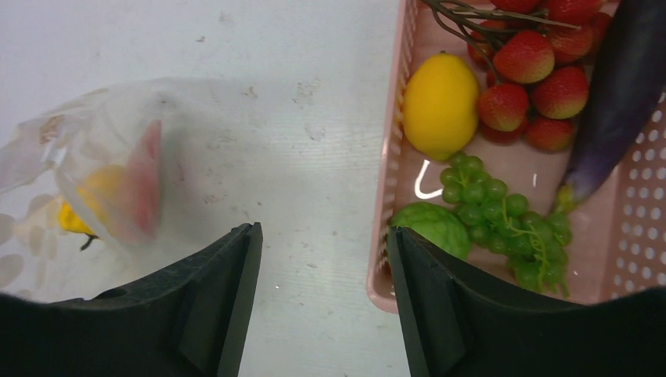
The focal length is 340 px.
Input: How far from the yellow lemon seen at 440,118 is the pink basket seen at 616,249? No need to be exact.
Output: Close to 19 centimeters.
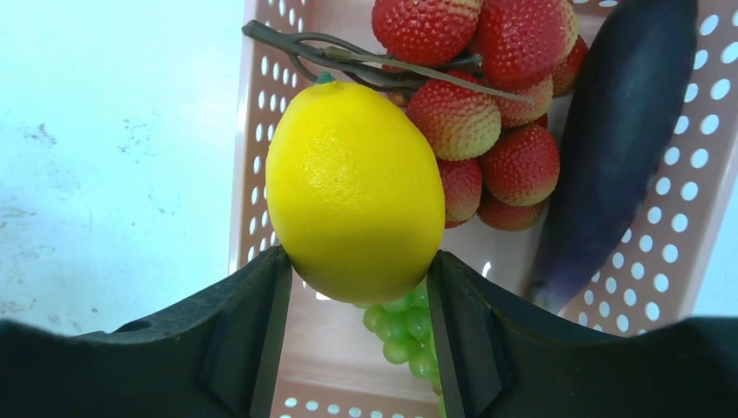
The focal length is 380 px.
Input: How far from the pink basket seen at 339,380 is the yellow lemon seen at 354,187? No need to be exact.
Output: Close to 21 centimeters.
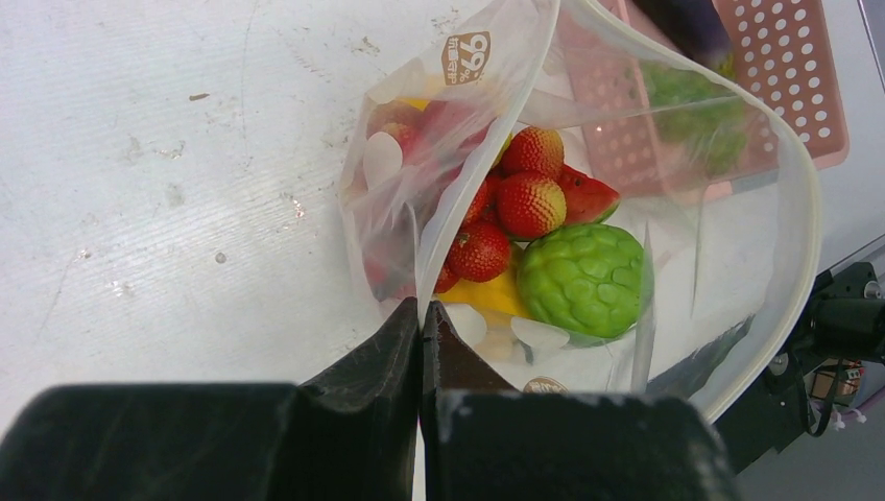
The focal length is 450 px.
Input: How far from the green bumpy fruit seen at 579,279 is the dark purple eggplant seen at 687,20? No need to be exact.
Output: Close to 31 centimeters.
